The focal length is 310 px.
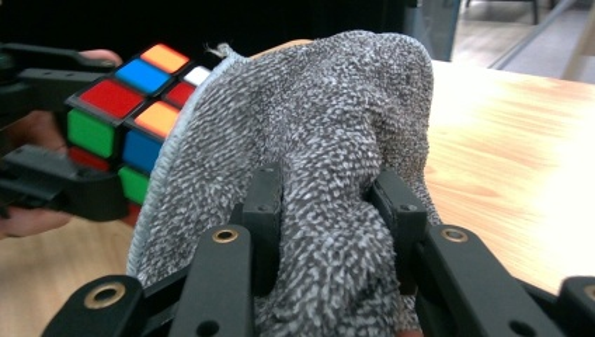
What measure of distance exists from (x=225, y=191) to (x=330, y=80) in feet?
0.165

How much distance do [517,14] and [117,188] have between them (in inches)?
136.23

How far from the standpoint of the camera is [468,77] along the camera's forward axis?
0.399 m

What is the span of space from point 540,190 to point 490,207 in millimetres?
46

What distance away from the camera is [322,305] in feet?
0.201

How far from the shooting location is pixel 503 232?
0.674 feet

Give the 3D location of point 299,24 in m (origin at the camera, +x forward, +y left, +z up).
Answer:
(1.377, -0.013, 0.650)

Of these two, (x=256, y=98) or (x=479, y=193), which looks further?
(x=479, y=193)

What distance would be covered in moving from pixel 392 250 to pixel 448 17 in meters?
1.906

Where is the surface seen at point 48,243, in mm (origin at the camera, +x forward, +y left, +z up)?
(250, 205, -62)

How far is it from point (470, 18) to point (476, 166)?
10.195 ft

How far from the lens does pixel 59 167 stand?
0.353ft

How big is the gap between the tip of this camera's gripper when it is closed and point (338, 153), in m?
0.030

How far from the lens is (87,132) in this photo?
0.101m

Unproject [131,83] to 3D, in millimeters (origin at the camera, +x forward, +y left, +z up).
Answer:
(111, 61, 31)

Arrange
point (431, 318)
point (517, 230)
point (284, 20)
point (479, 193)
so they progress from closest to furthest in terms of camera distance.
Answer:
point (431, 318) → point (517, 230) → point (479, 193) → point (284, 20)

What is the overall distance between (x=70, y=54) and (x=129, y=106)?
100 mm

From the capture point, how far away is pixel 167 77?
121 millimetres

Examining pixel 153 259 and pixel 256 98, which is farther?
pixel 256 98

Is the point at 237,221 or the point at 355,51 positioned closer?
the point at 237,221

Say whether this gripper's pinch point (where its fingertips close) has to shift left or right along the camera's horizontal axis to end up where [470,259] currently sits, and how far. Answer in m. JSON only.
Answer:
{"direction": "right", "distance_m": 0.027}

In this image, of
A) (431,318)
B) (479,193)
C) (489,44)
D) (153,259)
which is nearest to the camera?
(431,318)

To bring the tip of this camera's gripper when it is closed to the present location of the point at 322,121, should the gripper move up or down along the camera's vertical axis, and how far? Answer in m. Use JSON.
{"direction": "up", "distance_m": 0.021}

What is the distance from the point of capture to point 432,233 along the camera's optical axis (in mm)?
72

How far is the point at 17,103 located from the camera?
0.494 feet

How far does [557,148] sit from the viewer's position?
0.266 metres

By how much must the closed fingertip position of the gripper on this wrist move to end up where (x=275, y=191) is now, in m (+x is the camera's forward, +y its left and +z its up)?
(-0.031, 0.014, 0.000)
